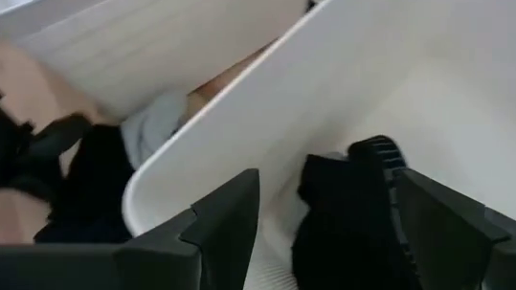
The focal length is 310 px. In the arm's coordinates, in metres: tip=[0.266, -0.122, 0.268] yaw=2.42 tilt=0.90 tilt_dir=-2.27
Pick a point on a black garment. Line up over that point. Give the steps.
Black garment: at (351, 265)
Going straight down, the gripper lands at: (315, 263)
Offset right in the picture: about 0.030 m
Offset up in the picture: about -0.004 m
Picture right, in the arm's axes = (cos(yaw), sin(yaw)) = (cos(2.42), sin(2.42)) = (-0.751, 0.661)
Picture up, in the arm's axes = (-sin(yaw), cos(yaw)) = (-0.661, -0.751)
Move = offset right * picture right + offset up * picture up = 0.030 * (-0.751, 0.661) + (-0.004) * (-0.661, -0.751) = (-0.020, 0.023) m
Target = tip + move = (0.266, -0.122) + (-0.020, 0.023) = (0.246, -0.099) m
Length of the move = sqrt((-0.020)^2 + 0.023^2) = 0.030 m
Lined up to begin with (within 0.02 m)? 0.030 >= 0.02, so no
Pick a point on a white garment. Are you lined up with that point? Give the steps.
White garment: at (149, 127)
Going straight down, the gripper lands at: (315, 263)
Offset right in the picture: about -0.189 m
Offset up in the picture: about 0.148 m
Picture right, in the arm's axes = (cos(yaw), sin(yaw)) = (cos(2.42), sin(2.42)) = (-0.751, 0.661)
Picture up, in the arm's axes = (-sin(yaw), cos(yaw)) = (-0.661, -0.751)
Move = offset right * picture right + offset up * picture up = -0.189 * (-0.751, 0.661) + 0.148 * (-0.661, -0.751) = (0.044, -0.236) m
Target = tip + move = (0.266, -0.122) + (0.044, -0.236) = (0.310, -0.358) m
Length of the move = sqrt(0.044^2 + (-0.236)^2) = 0.240 m
Lined up (within 0.02 m)? 0.240 >= 0.02, so no
